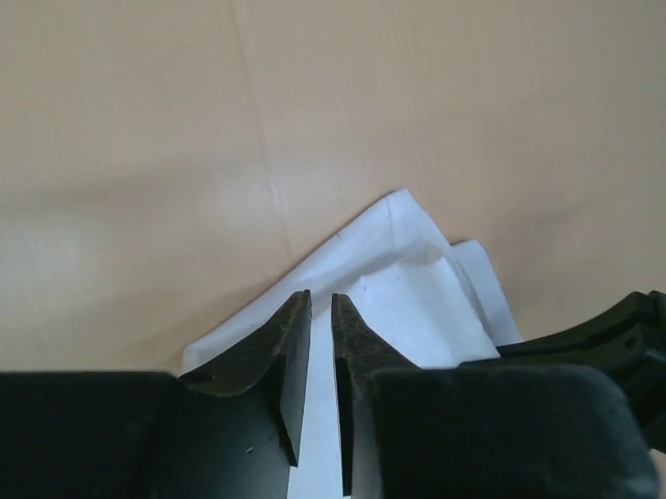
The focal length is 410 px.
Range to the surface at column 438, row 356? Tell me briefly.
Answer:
That's 282 millimeters.
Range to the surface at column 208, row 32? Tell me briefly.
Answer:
That's 226 millimeters.
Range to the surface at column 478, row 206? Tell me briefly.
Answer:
That's 338 millimeters.
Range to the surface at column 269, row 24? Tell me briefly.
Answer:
That's 244 millimeters.
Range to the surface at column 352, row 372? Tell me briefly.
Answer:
That's 75 millimeters.
